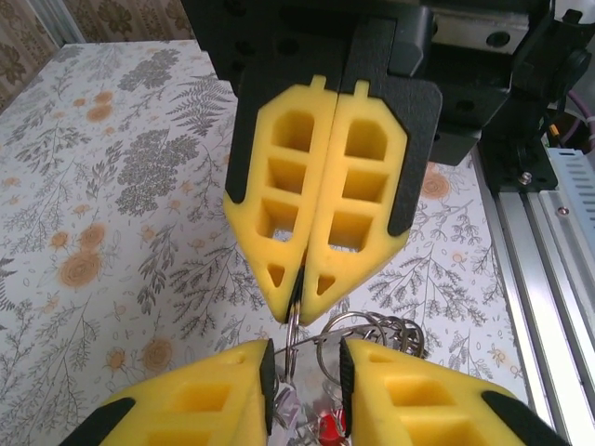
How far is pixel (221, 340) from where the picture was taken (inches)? 13.0in
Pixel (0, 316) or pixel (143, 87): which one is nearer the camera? pixel (0, 316)
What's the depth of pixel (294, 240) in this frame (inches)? 3.8in
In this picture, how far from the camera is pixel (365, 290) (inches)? 13.6in
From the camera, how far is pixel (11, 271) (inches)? 15.5in
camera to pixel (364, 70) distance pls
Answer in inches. 3.6in
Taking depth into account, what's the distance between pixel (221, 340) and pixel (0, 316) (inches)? 9.2in
